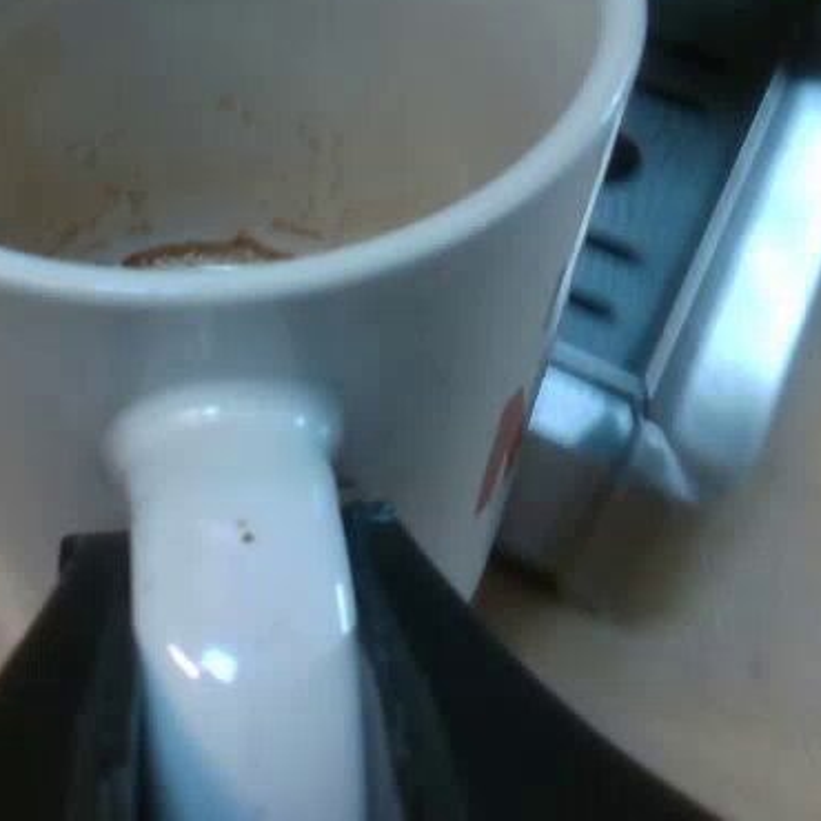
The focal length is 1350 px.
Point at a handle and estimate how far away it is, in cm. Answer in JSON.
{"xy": [242, 593], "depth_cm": 9.4}
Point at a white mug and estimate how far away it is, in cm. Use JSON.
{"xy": [185, 87], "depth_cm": 17.8}
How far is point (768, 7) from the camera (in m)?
0.33
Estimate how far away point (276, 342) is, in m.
0.11
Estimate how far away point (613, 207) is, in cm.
30.1
